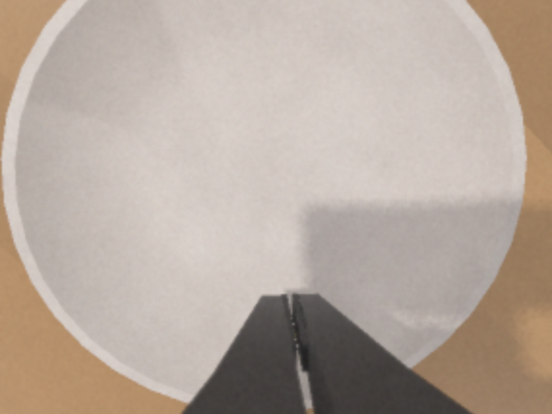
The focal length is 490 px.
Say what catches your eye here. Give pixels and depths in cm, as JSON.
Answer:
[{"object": "bowl", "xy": [260, 146], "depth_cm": 13.2}]

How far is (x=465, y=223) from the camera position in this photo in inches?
5.13

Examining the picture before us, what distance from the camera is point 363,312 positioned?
14.3 cm

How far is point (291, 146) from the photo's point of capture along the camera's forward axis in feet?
0.435

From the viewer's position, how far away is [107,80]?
0.117 metres
